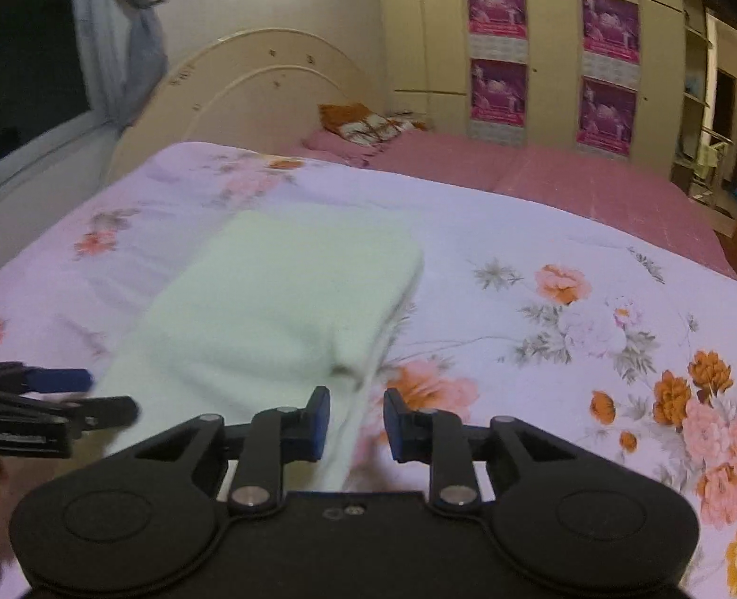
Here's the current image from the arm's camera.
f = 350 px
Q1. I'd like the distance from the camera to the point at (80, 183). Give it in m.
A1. 0.856

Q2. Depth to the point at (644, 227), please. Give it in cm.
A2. 90.8

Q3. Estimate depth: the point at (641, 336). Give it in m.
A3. 0.233

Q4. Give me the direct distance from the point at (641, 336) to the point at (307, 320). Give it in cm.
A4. 27.1

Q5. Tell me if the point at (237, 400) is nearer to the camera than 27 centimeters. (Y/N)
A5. Y

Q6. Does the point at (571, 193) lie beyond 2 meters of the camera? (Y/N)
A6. N

